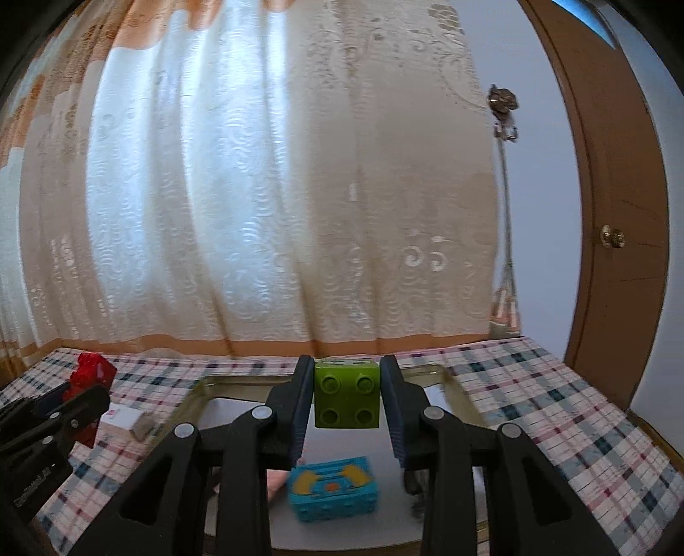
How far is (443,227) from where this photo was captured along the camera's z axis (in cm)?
34.9

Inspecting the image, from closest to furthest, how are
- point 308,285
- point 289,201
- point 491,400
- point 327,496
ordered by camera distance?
point 327,496, point 491,400, point 289,201, point 308,285

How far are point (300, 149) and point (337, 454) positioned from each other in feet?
1.247

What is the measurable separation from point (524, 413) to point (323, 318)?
1.033 ft

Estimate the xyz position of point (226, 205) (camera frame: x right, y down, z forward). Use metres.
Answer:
(-0.171, -0.129, 0.336)

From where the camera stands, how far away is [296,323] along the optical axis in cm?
39.9

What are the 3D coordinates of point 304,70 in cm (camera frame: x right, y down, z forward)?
(-6.2, -34.1, 28.8)

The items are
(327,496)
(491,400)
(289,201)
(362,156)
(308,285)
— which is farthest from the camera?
(308,285)

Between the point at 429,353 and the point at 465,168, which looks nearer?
the point at 465,168

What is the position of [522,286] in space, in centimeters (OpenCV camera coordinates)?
(36.0, -1.7, 44.5)

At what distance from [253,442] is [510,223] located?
1.685 ft

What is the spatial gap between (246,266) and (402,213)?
0.771ft

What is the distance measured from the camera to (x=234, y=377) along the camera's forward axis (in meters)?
0.280

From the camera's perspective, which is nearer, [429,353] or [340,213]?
[340,213]

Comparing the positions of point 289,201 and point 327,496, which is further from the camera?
point 289,201

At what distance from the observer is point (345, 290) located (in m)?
0.386

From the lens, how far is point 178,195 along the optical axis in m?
0.319

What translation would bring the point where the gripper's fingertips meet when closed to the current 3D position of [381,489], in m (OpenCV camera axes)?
(0.030, 0.126, 0.046)

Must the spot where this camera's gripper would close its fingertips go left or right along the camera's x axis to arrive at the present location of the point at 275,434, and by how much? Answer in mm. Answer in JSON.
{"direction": "left", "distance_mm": 23}

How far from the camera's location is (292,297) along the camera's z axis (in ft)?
1.260

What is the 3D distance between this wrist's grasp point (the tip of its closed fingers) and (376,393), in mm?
25

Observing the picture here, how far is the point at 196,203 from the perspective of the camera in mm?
344

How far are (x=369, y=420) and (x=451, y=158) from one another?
1.152 ft

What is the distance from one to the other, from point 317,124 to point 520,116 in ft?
1.392

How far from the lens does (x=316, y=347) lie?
42.0 cm

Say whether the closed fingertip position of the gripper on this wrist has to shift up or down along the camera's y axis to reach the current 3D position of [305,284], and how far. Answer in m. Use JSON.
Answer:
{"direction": "up", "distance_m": 0.052}

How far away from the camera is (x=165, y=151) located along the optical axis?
0.293 meters
